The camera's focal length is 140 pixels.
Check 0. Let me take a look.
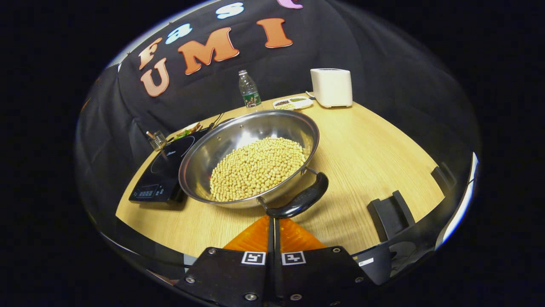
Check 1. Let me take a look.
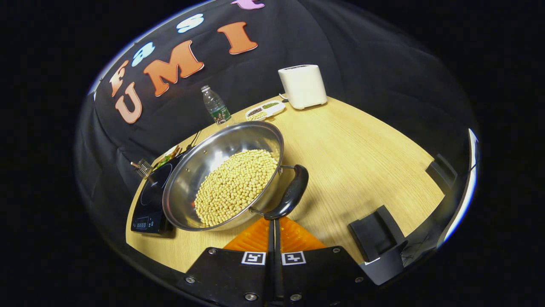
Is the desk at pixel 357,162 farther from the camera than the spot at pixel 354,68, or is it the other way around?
The more distant is the spot at pixel 354,68.
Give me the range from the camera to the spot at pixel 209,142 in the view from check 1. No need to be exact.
That's 13in.
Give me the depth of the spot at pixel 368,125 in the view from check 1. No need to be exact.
I'd estimate 10in.
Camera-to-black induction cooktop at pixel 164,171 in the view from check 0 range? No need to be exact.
Estimated at 12in.
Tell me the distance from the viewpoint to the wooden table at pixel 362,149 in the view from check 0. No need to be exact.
I'd say 10in.
